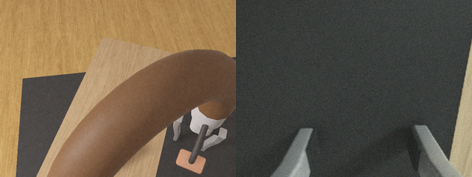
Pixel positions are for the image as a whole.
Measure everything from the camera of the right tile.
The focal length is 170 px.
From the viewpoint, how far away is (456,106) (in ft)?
0.368

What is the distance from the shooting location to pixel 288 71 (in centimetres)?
9.9

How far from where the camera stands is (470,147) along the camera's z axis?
0.131 m

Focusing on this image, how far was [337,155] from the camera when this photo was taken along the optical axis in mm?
134

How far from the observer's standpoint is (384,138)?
12.5cm
